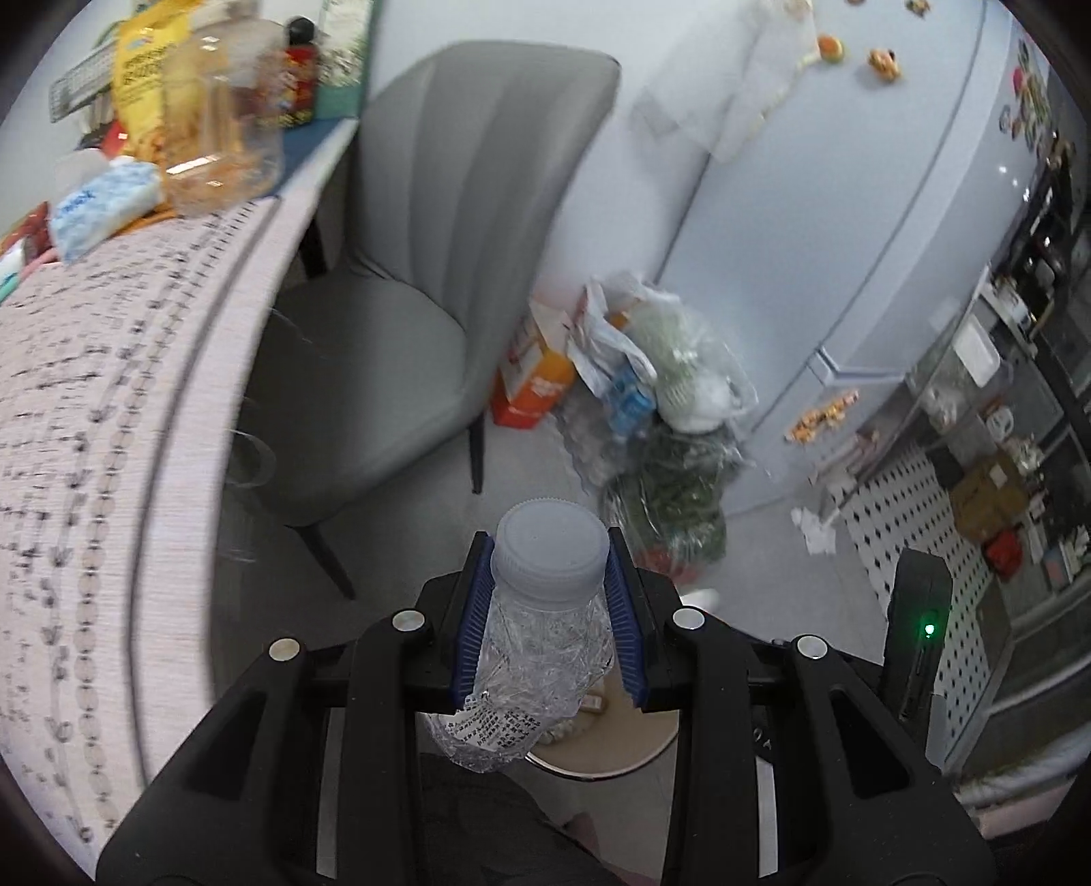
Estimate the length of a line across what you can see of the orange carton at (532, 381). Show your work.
True size ≈ 31.7 cm
Opposite edges: (511, 427), (564, 313)
Apparent size = √((564 - 511)² + (427 - 313)²) = 126 px
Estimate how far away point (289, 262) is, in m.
0.219
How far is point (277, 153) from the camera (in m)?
0.260
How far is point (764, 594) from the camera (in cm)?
96.0
